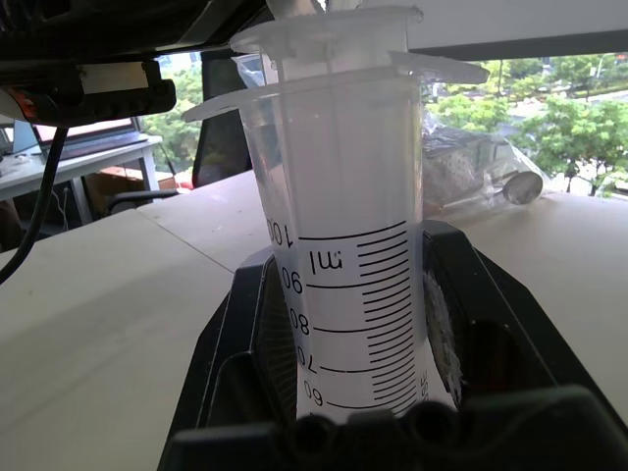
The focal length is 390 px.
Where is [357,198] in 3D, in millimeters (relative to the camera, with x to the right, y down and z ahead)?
(9, -7, 74)

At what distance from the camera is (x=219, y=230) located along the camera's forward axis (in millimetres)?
506

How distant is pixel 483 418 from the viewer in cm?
5.9

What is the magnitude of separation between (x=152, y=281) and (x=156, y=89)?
1.005 ft

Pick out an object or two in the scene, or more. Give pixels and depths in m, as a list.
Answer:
- syringe [343, 245]: 0.076 m

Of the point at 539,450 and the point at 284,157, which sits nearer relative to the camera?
the point at 539,450

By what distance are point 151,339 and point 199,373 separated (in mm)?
267

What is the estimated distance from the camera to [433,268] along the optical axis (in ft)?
0.26

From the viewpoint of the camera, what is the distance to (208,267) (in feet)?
1.35

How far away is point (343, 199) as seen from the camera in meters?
0.07

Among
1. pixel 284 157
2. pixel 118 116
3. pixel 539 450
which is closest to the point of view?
pixel 539 450

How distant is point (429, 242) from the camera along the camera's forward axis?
81mm

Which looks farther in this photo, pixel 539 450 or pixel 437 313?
pixel 437 313

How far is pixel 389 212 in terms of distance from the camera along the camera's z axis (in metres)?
0.08

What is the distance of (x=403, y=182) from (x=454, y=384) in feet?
0.13

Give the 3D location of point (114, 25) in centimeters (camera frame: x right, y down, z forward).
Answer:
(-4.8, -5.2, 9.3)

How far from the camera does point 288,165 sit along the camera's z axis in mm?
74

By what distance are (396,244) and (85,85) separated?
0.09m
